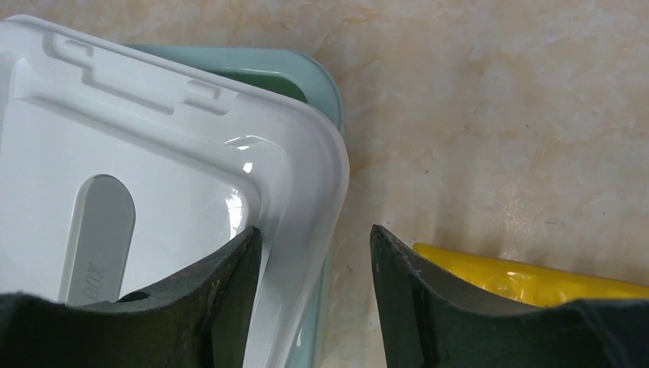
<question>How far are the gripper fingertips from the white lid seen at [223, 155] in centimetres?</question>
<answer>5.5 centimetres</answer>
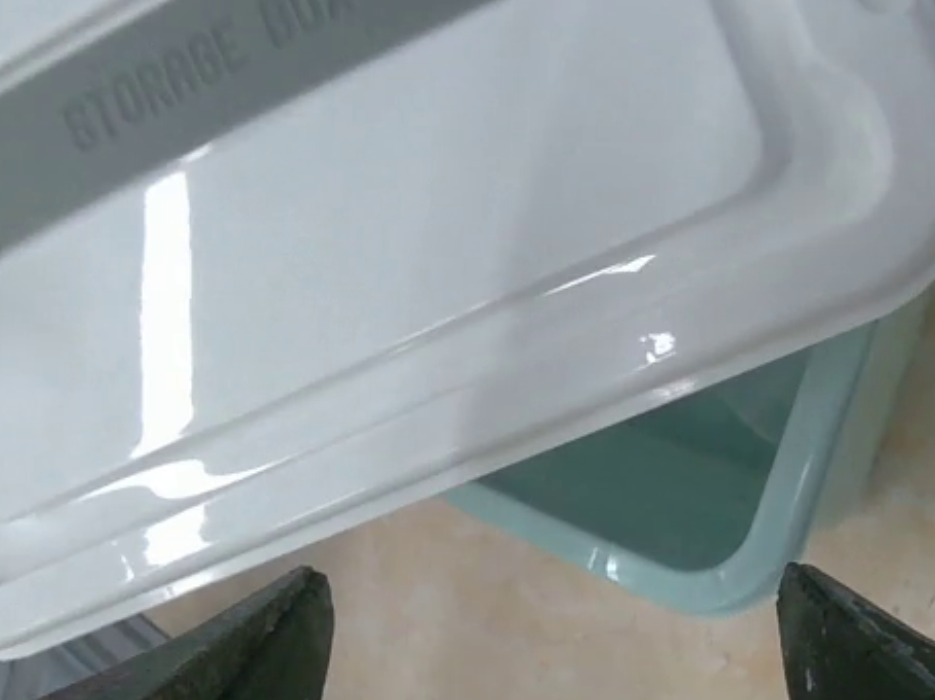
<question>How far are the gripper fingertips from the white lid seen at [635, 182] in centimetres?</question>
<answer>8.7 centimetres</answer>
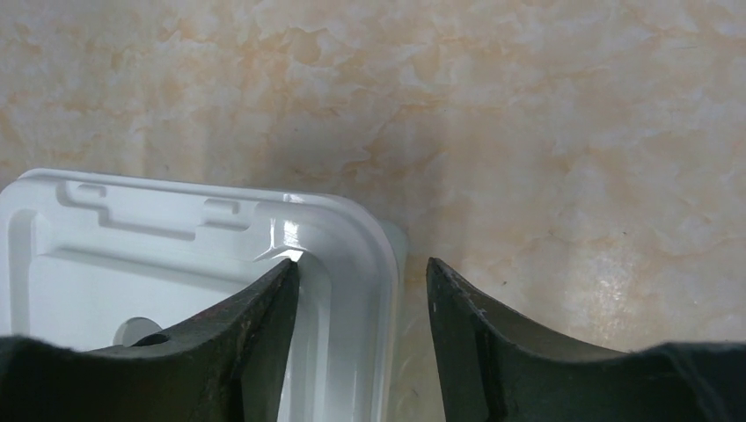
<question>How far are the gripper fingertips from the white lid seen at [125, 248] in centimetres?</question>
<answer>10.7 centimetres</answer>
